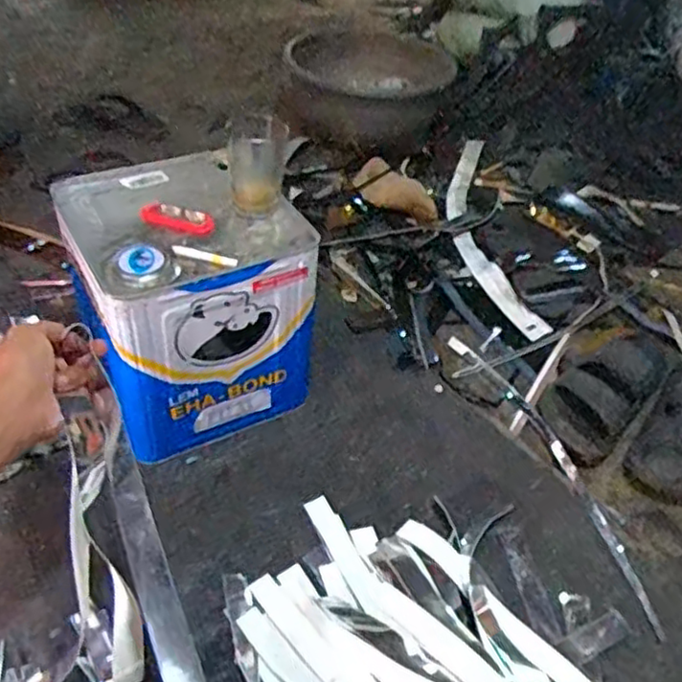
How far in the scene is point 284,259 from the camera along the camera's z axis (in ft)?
2.286

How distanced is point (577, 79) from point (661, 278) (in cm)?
61.7

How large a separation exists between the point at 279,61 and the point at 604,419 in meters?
0.990

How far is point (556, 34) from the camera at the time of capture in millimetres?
1554

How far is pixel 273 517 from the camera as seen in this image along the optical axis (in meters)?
0.760

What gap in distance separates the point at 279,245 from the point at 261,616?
38.7 cm

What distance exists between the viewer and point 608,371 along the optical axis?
93.1 centimetres

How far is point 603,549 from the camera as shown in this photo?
0.735 m

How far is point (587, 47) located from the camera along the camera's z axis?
1.542 metres

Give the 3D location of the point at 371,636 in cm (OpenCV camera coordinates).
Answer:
(2.9, 28.9, 64.9)

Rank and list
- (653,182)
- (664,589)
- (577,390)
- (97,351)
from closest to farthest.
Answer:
(97,351)
(664,589)
(577,390)
(653,182)

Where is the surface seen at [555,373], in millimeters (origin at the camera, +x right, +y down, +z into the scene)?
(304, 46, 945)

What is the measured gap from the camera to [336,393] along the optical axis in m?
0.906

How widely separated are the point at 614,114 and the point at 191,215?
1.163 meters

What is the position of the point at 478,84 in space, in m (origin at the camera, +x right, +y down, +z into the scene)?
(0.319, -0.594, 1.542)

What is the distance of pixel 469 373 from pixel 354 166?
557 millimetres

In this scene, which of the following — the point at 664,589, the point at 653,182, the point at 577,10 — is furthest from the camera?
the point at 577,10

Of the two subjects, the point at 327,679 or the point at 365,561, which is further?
the point at 365,561

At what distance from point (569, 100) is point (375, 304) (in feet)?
2.723

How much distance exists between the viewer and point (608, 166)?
1.395 metres

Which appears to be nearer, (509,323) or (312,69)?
(509,323)

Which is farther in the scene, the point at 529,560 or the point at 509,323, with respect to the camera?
the point at 509,323

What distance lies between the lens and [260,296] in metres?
0.708
